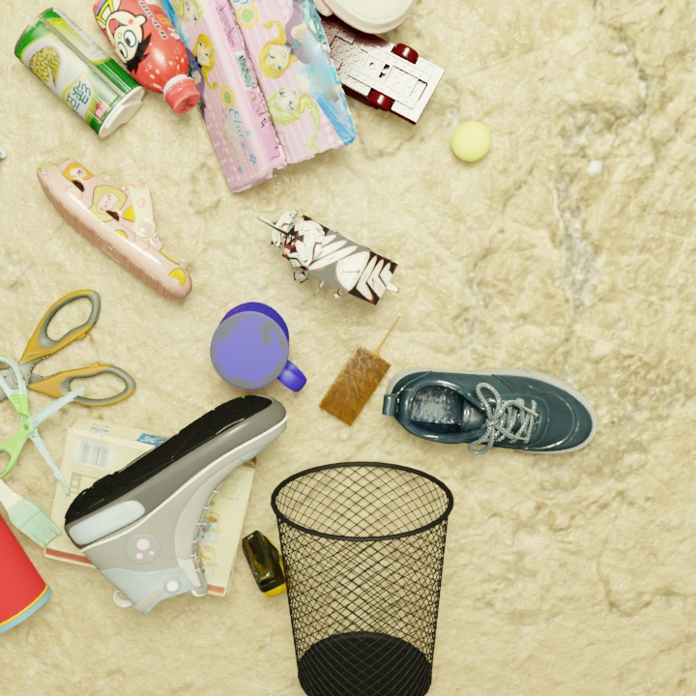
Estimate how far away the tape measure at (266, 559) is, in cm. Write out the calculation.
Edges: (253, 531), (280, 594)
Actual size parallel to the image plane ≈ 7.6 cm
Size in the image = √((280 - 253)² + (594 - 531)²) = 69 px
Focal length ≈ 890 px
Depth = focal length · actual size / size in the image = 890 · 7.6 / 69 = 98.0 cm
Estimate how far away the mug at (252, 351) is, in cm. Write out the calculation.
Edges: (228, 311), (299, 390)
Actual size parallel to the image plane ≈ 11.1 cm
Size in the image = √((299 - 228)² + (390 - 311)²) = 106 px
Depth = focal length · actual size / size in the image = 890 · 11.1 / 106 = 93.2 cm
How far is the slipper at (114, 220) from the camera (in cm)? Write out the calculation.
Edges: (38, 168), (192, 287)
Actual size parallel to the image plane ≈ 20.1 cm
Size in the image = √((192 - 38)² + (287 - 168)²) = 195 px
Depth = focal length · actual size / size in the image = 890 · 20.1 / 195 = 91.7 cm
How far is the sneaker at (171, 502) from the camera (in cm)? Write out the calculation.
Edges: (74, 545), (286, 414)
Actual size parallel to the image plane ≈ 25.6 cm
Size in the image = √((286 - 74)² + (545 - 414)²) = 249 px
Depth = focal length · actual size / size in the image = 890 · 25.6 / 249 = 91.5 cm
